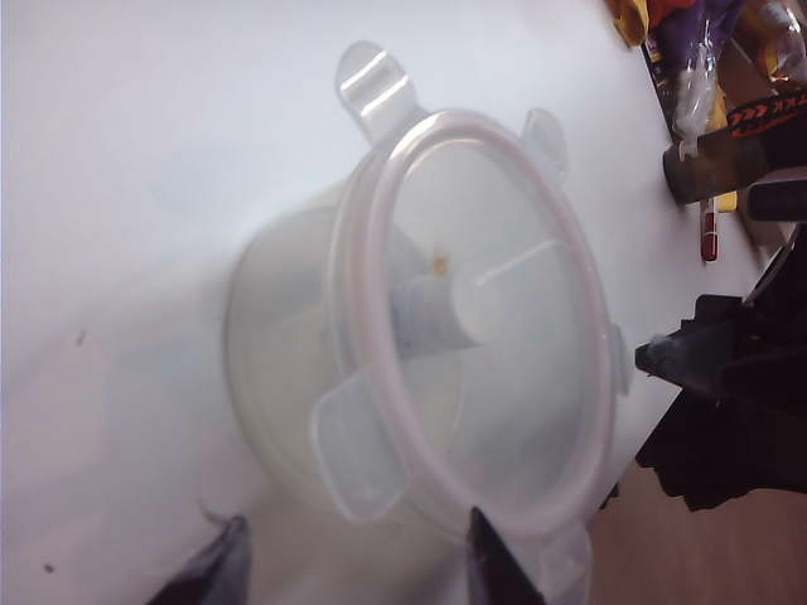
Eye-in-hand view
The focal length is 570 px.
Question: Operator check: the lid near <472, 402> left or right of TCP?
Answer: right

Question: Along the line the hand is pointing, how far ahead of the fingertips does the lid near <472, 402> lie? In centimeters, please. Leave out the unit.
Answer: 14.0

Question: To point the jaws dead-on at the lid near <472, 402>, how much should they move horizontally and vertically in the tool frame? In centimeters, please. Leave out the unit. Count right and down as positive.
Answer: 3.4, 8.5

